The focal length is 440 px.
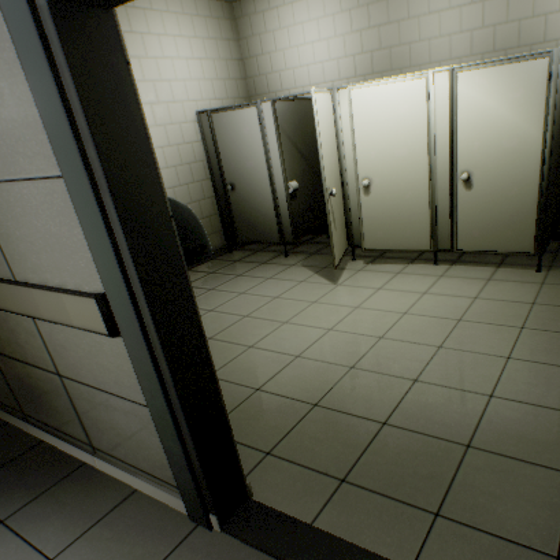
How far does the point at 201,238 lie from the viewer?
191cm

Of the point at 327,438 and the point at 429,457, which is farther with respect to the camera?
the point at 327,438

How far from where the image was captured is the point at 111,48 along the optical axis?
150cm

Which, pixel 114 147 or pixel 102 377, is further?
pixel 102 377

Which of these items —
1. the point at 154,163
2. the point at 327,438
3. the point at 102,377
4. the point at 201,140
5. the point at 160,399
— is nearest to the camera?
the point at 154,163

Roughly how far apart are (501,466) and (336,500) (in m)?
0.86

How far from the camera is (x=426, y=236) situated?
192 inches

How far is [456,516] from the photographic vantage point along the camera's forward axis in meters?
1.79

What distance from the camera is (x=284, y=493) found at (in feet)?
7.02

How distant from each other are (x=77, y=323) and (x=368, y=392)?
1.78 metres

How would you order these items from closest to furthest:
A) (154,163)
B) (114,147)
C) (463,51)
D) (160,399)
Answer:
(114,147) < (154,163) < (160,399) < (463,51)

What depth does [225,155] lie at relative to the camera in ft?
20.8

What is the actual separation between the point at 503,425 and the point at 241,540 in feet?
5.03

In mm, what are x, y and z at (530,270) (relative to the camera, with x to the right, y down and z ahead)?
(2622, -93, 4334)

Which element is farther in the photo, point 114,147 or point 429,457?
point 429,457

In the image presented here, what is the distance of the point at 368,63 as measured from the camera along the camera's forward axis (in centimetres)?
588

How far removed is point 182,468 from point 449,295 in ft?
10.1

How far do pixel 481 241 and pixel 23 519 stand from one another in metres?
4.43

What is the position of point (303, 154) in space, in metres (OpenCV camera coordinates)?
(0.37, -1.73, 6.42)

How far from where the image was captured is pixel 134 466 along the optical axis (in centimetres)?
234

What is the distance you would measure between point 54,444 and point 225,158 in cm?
442

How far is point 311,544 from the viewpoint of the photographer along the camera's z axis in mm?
1795

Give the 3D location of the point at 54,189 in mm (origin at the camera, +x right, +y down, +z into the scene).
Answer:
(-803, -311, 1745)
